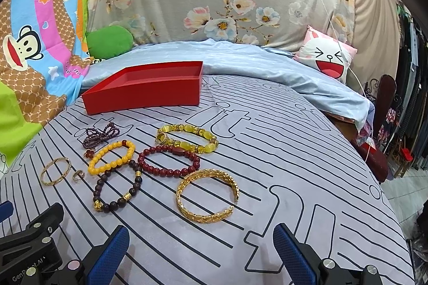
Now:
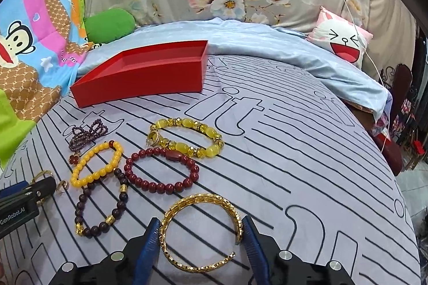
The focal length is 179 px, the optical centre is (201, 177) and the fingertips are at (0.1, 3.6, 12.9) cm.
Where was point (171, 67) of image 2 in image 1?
[171, 84]
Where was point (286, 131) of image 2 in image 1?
[269, 134]
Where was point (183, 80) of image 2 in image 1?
[182, 95]
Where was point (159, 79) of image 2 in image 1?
[161, 94]
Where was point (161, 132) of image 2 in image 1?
[167, 134]
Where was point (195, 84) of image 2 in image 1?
[193, 98]
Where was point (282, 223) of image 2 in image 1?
[267, 197]
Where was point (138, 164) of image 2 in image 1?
[149, 158]
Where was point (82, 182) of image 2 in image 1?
[100, 169]
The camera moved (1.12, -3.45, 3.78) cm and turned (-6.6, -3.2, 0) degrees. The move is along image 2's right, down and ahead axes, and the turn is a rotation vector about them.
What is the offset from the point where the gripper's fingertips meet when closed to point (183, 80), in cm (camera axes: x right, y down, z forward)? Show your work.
Same point in image 1: (182, 95)
Lens distortion: too large to triangulate
Depth by eye ~ 23.4 cm
Right of the camera ~ -2.7 cm
Down from the camera ~ -14.2 cm
Offset = (right, down, depth) - fingertips = (-2.7, -14.2, 23.4) - (0.1, 3.6, 12.9) = (-2.8, -17.8, 10.5) cm
Between the fingers? no
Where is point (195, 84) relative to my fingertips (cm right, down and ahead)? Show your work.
Same point in image 1: (193, 98)
Lens distortion: too large to triangulate
Depth by eye ~ 23.8 cm
Right of the camera ~ -0.9 cm
Down from the camera ~ -13.8 cm
Offset = (right, down, depth) - fingertips = (-0.9, -13.8, 23.8) - (0.1, 3.6, 12.9) = (-1.0, -17.4, 10.9) cm
Between the fingers? no
